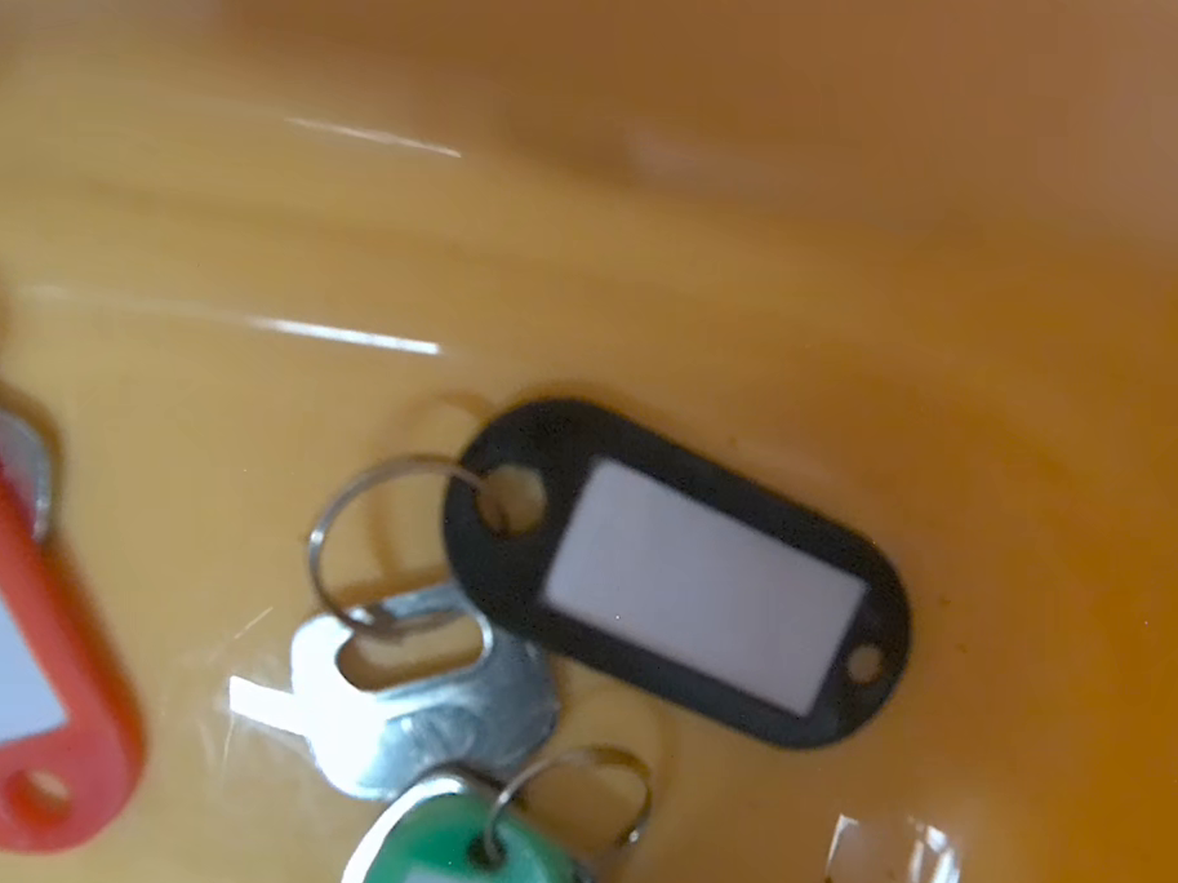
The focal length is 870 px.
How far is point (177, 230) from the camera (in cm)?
7.6
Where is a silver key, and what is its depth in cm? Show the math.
Pixel: (475, 714)
Edge pixels: (299, 726), (545, 659)
Size in pixels = √((545 − 299)² + (726 − 659)²) = 255 px
Actual size ≈ 2.7 cm
Depth = focal length × actual size / size in pixels = 870 × 2.7 / 255 = 9.2 cm
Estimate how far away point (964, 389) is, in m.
0.086
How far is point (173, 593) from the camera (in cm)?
8.6
